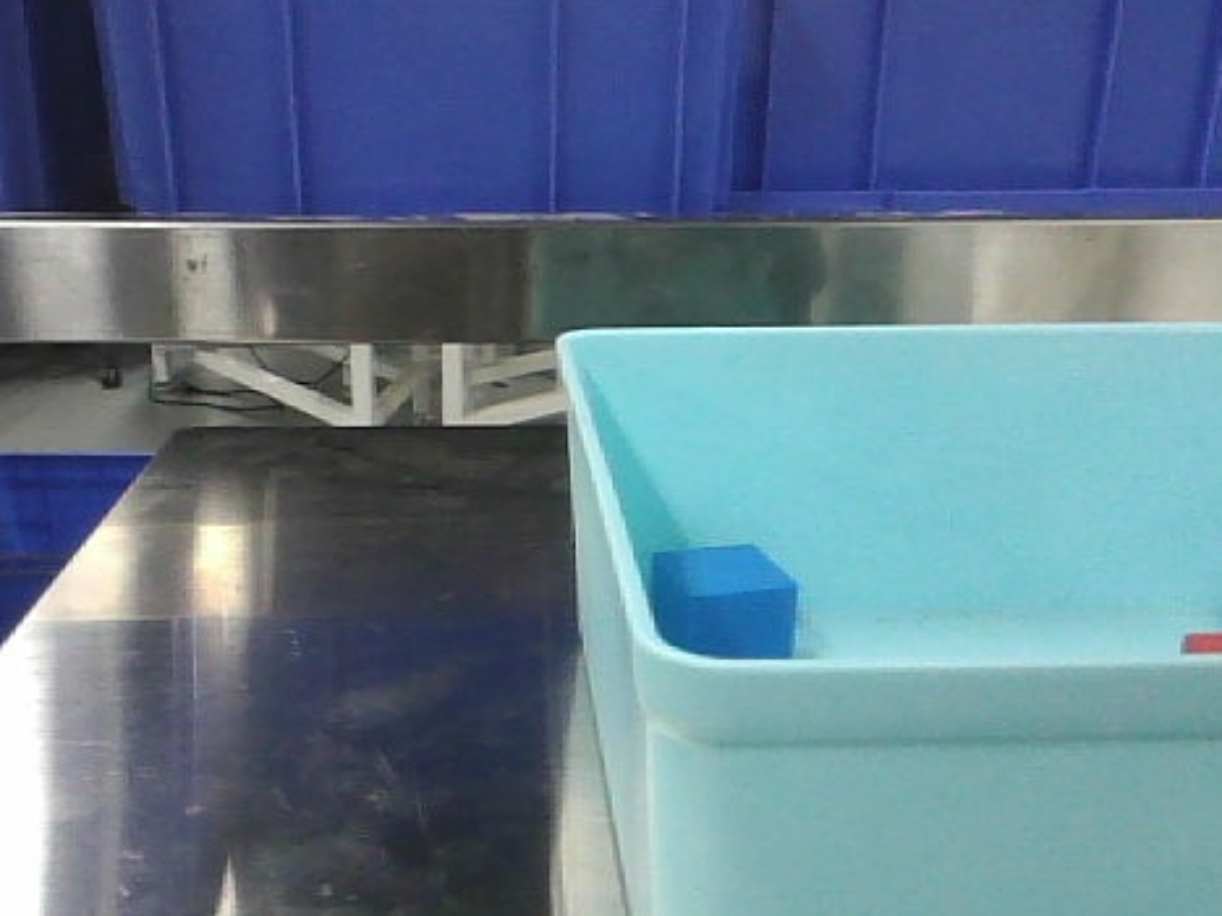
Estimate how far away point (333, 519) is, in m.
0.689
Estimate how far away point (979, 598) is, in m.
0.444
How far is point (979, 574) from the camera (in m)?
0.441
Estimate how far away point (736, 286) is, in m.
0.638
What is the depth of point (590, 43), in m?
0.675
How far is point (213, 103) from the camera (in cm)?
68.1
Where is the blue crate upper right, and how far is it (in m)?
(841, 100), 0.783 m
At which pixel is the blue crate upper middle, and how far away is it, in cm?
(221, 103), 68.1 cm
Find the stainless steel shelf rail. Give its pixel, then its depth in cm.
(37, 281), 63.3 cm
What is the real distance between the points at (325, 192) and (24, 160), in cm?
16.2
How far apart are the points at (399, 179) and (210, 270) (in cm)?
12.6
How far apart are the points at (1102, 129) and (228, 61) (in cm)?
52.7
